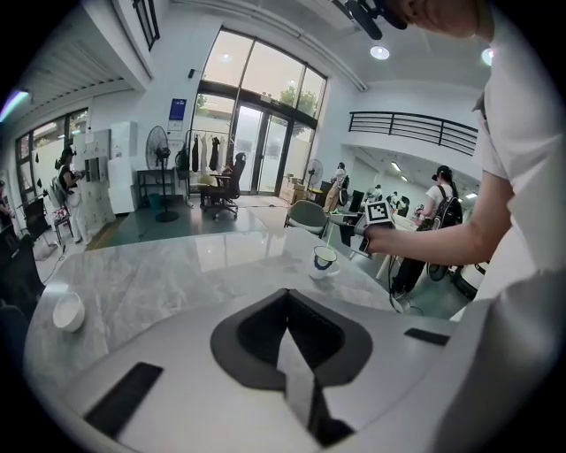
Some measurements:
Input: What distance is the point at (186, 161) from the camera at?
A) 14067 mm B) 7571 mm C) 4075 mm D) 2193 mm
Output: D) 2193 mm
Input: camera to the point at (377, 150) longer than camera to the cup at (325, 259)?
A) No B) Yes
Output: B) Yes
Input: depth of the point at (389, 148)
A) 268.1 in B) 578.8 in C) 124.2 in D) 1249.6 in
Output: C) 124.2 in
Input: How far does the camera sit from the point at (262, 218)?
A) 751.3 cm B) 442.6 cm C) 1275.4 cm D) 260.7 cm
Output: D) 260.7 cm
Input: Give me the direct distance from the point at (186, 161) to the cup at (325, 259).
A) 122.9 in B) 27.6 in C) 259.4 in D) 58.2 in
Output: A) 122.9 in
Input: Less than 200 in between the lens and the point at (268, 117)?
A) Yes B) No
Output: A) Yes
